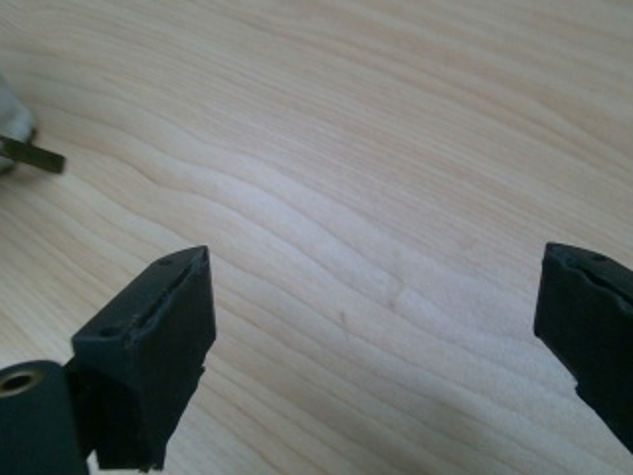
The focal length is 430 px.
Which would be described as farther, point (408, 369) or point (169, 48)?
point (169, 48)

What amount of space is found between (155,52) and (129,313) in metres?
0.20

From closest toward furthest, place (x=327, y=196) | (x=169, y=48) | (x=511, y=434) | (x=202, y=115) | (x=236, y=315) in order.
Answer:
(x=511, y=434)
(x=236, y=315)
(x=327, y=196)
(x=202, y=115)
(x=169, y=48)

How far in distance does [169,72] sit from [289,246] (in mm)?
120

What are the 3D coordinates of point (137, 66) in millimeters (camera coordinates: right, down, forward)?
(-90, -86, 220)

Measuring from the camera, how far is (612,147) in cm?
17.3

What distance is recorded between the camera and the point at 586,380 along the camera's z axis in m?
0.08

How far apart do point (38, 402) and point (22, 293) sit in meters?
0.12

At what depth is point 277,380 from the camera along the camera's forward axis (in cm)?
13.5

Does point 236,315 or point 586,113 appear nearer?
point 236,315

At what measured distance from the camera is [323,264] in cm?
15.5

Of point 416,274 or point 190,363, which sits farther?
point 416,274

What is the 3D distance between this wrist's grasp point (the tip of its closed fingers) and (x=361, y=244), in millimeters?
47

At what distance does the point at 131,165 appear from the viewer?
18.6cm

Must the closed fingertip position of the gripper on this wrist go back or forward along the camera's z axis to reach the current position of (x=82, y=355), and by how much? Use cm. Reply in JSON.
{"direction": "back", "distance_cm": 4.7}

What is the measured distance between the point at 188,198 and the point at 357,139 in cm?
7.4

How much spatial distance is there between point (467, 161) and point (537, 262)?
0.166 feet

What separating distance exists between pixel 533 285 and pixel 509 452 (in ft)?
0.18

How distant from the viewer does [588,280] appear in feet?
0.25

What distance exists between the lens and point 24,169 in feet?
0.62

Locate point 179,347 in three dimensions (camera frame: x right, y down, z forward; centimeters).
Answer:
(-2.5, 2.0, 7.9)

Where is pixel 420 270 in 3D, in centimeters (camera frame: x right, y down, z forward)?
(3.7, 1.2, 15.1)

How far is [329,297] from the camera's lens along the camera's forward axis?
14.8 centimetres

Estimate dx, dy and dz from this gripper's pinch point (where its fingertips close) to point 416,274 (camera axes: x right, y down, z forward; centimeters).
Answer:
(2.1, 0.4, 3.8)

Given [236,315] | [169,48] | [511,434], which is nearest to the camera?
[511,434]

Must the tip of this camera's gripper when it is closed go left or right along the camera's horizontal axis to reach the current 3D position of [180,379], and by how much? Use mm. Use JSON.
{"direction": "left", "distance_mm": 39}

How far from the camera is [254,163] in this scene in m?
0.18
